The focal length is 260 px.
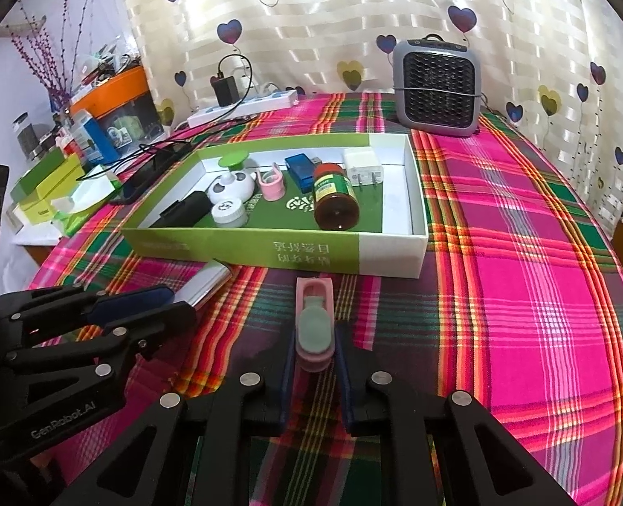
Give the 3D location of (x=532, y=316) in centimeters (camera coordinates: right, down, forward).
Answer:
(13.8, 3.8, 11.6)

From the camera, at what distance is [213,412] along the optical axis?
60 mm

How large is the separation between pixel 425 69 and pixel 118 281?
0.41m

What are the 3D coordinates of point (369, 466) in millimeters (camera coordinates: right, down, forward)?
(26, 94, 85)

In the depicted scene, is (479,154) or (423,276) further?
(479,154)

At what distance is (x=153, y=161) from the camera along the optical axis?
373 mm

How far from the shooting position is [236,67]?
0.50 m

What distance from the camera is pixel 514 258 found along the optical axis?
0.484 ft

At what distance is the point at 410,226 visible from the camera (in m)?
0.18

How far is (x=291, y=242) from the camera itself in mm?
150

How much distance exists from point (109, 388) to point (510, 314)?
20.2cm

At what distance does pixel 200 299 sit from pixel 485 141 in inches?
15.12

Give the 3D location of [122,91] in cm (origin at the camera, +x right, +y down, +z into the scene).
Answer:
(-43.9, -38.4, 40.4)

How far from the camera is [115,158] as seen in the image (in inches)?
20.47

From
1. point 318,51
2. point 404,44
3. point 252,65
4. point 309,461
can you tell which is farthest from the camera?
point 252,65

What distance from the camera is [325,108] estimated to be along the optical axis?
0.44 m

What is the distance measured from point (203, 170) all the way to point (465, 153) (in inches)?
12.51

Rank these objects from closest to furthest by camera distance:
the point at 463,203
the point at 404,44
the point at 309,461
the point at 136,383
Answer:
the point at 309,461 < the point at 136,383 < the point at 463,203 < the point at 404,44

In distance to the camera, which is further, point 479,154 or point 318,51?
point 318,51

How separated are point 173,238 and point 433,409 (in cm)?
18.7

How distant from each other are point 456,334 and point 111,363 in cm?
16.6

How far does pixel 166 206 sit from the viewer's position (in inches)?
9.49

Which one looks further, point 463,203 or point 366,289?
point 463,203
